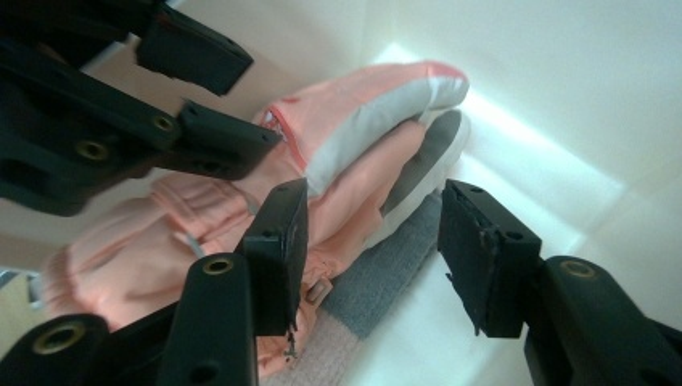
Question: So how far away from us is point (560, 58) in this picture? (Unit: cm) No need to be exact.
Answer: 20 centimetres

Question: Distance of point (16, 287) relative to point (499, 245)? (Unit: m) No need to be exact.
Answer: 0.34 metres

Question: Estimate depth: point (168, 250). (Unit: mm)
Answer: 111 millimetres

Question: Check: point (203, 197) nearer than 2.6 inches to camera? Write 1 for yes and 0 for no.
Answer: 0

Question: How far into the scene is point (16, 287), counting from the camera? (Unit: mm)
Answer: 264 millimetres

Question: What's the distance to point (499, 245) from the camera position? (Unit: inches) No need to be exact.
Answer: 3 inches

